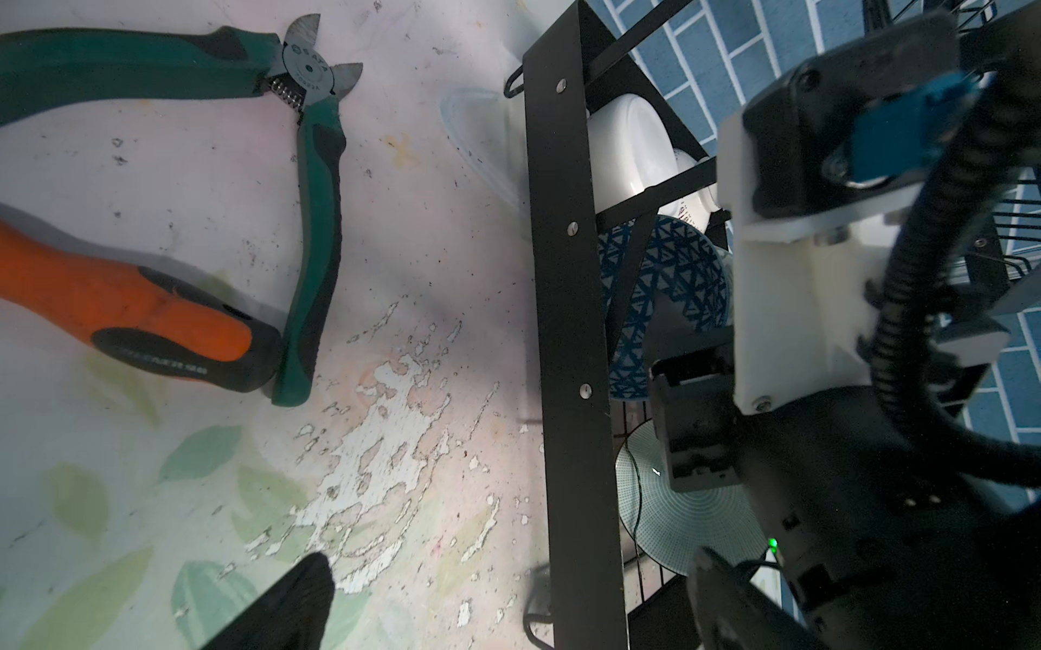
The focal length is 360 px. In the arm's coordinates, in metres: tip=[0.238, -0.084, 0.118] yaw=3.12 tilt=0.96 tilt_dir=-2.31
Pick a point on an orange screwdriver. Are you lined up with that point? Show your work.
Orange screwdriver: at (153, 321)
Where the gripper would land if lowered vertically: (339, 507)
Gap right in the picture ≈ -0.073 m
Gap up in the picture ≈ 0.064 m
Picture right, in the arm's axes = (cos(yaw), sin(yaw)) = (cos(3.12), sin(3.12)) = (-1.000, 0.022)
Picture up, in the arm's axes = (-sin(yaw), cos(yaw)) = (-0.022, -1.000)
Move = gap right × picture right + gap up × picture up = -0.073 × (-1.000, 0.022) + 0.064 × (-0.022, -1.000) = (0.072, -0.066) m
Target = tip + move = (0.238, -0.084) + (0.072, -0.066) = (0.310, -0.150) m
Distance to move = √(0.072² + (-0.066)²) = 0.098 m
Lined up (within 0.02 m)? 0.098 ≥ 0.02, so no
